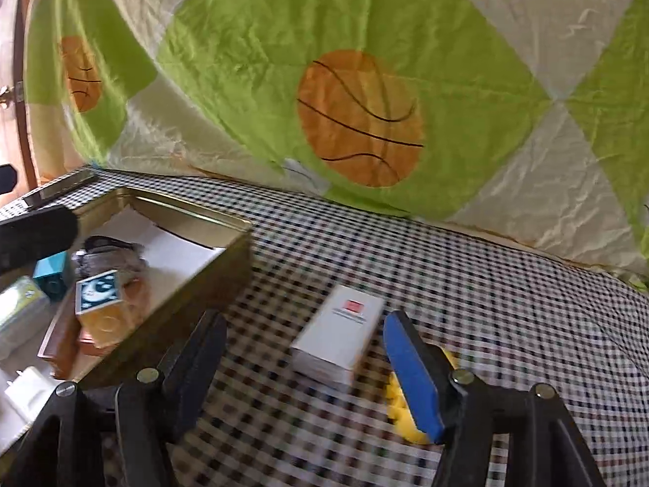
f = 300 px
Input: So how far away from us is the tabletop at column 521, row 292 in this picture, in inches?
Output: around 10.6 inches
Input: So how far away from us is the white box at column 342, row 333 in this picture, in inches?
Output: around 7.5 inches
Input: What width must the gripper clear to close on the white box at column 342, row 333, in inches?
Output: around 1.6 inches
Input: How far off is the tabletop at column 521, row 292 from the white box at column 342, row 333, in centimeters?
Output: around 23.0 centimeters
